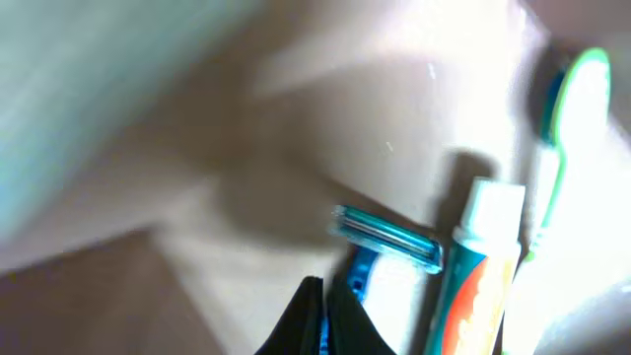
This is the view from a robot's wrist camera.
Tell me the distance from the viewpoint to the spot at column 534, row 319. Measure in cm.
11.8 cm
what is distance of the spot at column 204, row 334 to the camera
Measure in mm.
152 mm
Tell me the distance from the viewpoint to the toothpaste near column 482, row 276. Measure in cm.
10.3 cm
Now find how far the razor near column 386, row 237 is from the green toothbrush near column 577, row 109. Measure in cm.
7.4 cm
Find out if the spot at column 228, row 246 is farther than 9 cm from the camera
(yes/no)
Yes
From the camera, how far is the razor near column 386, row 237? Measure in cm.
11.5 cm
